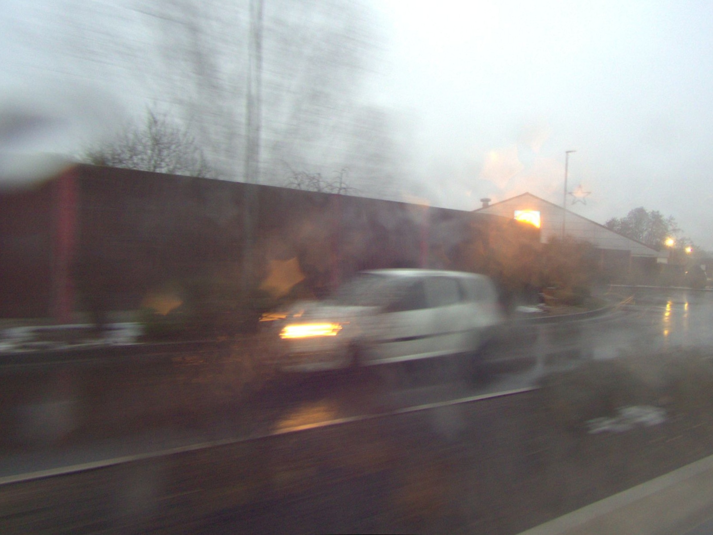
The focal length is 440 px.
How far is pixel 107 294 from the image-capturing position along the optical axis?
2.44 m

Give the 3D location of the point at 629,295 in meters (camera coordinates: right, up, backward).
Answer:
(21.57, -2.10, -33.87)

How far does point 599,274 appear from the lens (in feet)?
104

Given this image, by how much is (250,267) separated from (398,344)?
13.6 ft

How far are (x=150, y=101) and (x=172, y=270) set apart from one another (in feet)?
2.36

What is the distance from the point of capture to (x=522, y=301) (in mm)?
14449

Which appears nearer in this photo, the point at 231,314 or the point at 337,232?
the point at 231,314

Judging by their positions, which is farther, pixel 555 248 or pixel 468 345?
pixel 555 248

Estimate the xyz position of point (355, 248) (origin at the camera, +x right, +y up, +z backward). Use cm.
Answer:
(0, 10, -238)

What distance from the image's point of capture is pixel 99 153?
215 centimetres

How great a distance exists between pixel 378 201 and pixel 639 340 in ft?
16.0

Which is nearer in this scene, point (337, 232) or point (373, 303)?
point (373, 303)

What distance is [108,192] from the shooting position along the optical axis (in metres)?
1.65

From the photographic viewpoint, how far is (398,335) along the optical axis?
596 cm

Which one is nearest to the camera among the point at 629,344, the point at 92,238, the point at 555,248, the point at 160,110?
the point at 92,238

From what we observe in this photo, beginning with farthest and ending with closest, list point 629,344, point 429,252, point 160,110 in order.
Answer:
point 429,252 → point 629,344 → point 160,110

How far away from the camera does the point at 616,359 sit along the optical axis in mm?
4761

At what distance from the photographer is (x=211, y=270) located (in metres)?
2.11

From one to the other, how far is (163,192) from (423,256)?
1203 cm

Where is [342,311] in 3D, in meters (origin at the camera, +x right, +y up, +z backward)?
(-0.09, -0.27, -2.76)

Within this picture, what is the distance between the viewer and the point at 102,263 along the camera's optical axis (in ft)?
7.54

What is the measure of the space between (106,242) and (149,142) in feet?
1.63

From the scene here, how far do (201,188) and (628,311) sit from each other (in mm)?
41851
